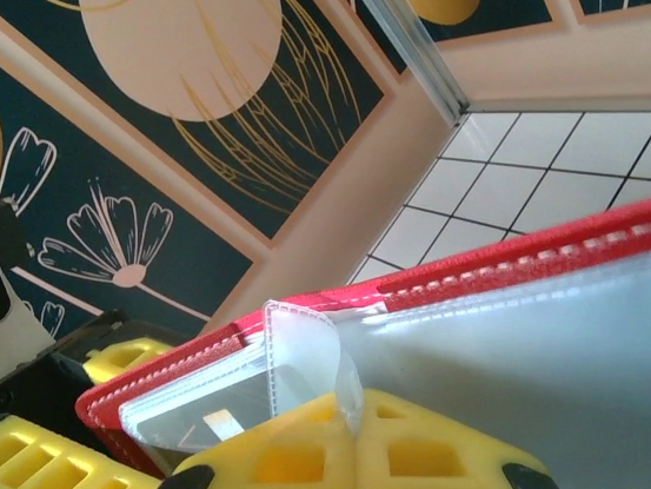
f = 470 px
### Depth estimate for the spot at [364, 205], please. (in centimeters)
Roughly 79.7 centimeters.

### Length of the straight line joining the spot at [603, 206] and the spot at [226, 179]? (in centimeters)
Around 48.4 centimeters, point to point.

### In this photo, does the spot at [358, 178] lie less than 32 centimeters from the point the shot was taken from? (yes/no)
no

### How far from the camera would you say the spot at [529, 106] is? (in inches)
It's about 27.3 inches away.

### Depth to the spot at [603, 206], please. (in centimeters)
Depth: 50.5 centimeters.

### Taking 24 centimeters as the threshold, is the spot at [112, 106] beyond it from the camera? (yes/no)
yes

